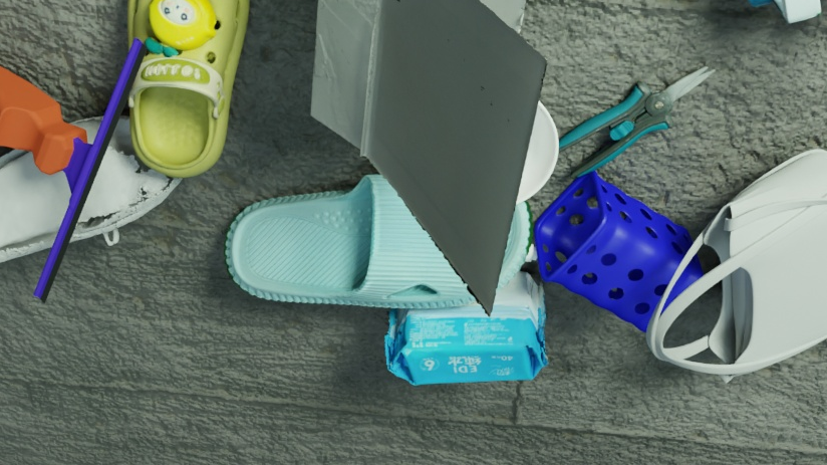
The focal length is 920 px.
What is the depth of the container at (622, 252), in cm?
79.8
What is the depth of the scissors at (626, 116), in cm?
76.5
